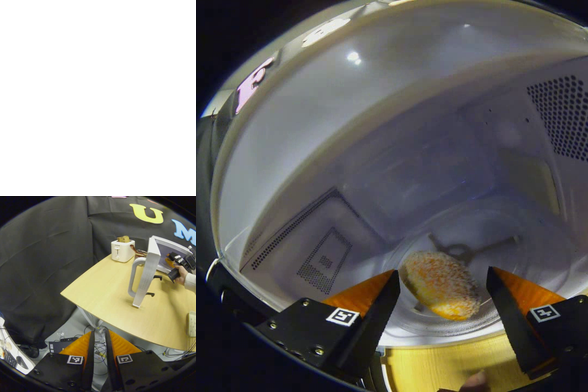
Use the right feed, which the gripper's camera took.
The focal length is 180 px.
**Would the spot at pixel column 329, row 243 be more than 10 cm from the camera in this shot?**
Yep.

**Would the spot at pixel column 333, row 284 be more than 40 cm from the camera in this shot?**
Nope.

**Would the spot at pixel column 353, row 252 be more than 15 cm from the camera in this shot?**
Yep.

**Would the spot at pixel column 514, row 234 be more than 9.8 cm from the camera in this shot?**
Yep.

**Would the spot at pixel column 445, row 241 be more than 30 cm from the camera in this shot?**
Nope.

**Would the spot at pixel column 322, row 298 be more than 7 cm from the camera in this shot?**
Yep.

